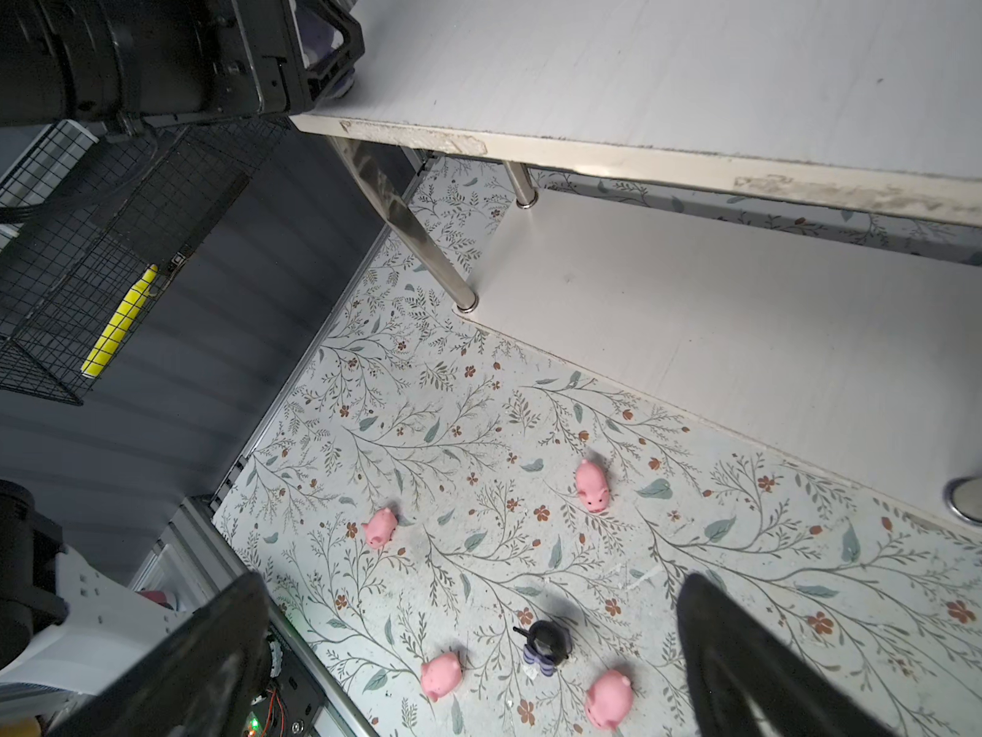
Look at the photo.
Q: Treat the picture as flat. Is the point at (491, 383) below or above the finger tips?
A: above
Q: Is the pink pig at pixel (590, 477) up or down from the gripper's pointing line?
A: down
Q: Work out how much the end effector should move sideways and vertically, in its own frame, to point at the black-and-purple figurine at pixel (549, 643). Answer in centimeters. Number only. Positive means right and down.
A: (+7.2, +29.2)
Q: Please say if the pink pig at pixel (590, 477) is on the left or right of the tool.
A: right
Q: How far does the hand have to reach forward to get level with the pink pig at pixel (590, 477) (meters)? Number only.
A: 0.268
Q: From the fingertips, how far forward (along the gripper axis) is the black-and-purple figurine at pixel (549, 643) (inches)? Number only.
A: 6.3
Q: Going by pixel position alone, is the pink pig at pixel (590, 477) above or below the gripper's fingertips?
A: above
